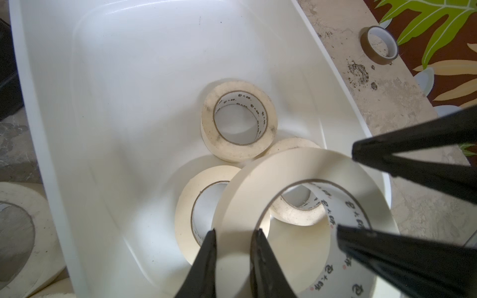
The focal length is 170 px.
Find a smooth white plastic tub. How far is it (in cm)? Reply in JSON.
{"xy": [121, 65], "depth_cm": 25.9}
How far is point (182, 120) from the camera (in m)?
0.26
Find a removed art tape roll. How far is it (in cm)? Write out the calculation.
Pixel: (237, 92)
Endpoints: (239, 81), (239, 162)
Size in pixels = 162 - 81 = 81 px
True size ≈ 11.5 cm
Distance from the camera = focal length * true size / size in pixels = 170 * 11.5 / 81 = 24.1 cm
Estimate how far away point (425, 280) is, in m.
0.05
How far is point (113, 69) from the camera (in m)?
0.25
